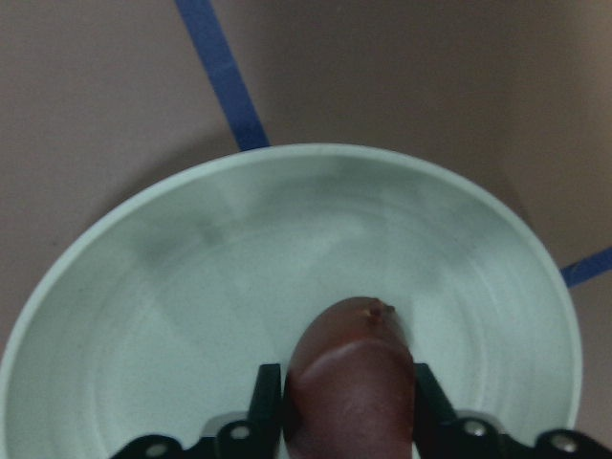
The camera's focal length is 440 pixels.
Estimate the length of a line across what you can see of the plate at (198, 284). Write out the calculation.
Physical size ≈ 16.7 cm
Edge pixels: (24, 308), (564, 287)
Size in pixels = sqrt((564 - 24)^2 + (308 - 287)^2) = 540 px
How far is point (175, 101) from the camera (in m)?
0.138
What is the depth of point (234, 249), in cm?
15.1
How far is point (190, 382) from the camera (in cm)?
16.3
